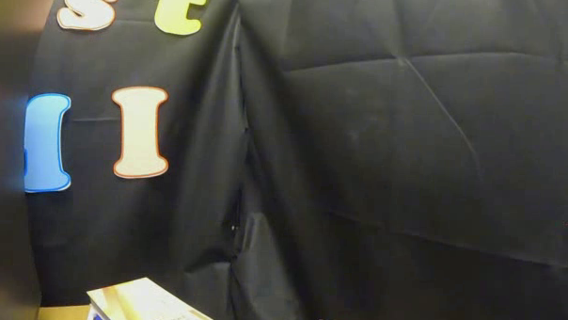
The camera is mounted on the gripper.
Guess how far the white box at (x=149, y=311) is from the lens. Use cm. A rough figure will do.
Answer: around 48 cm
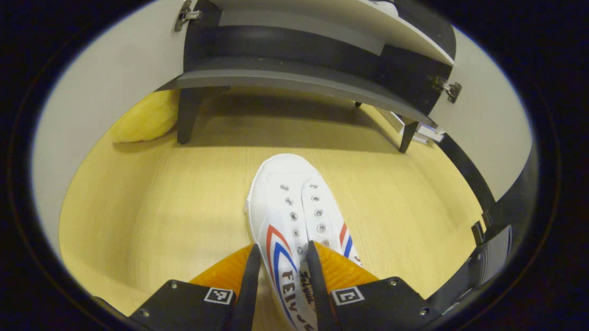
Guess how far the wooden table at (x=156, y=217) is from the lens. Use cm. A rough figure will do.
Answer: around 13 cm
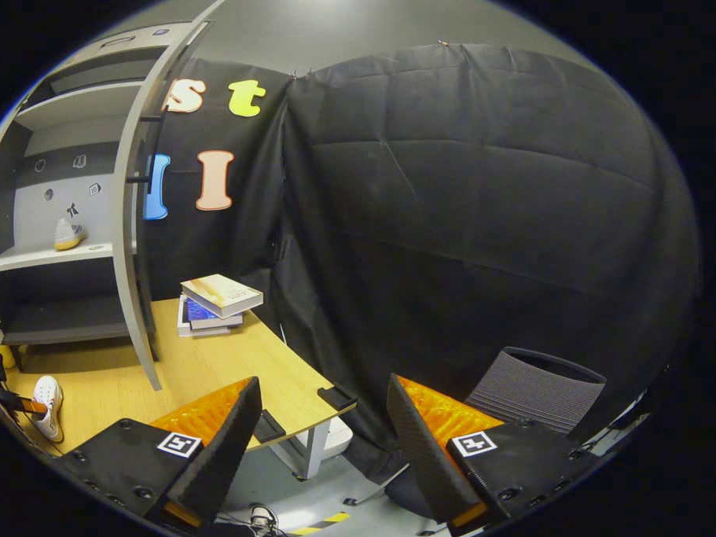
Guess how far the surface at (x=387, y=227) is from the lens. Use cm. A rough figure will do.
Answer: around 76 cm
